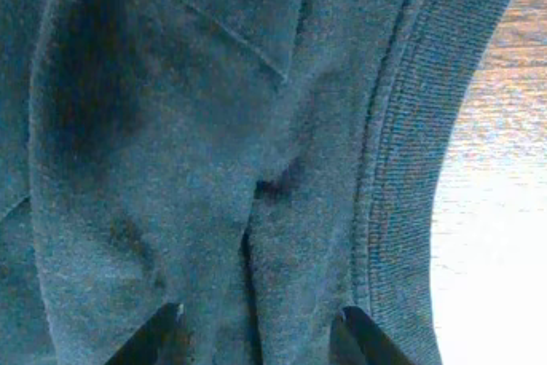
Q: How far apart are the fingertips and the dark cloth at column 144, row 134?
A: 77 millimeters
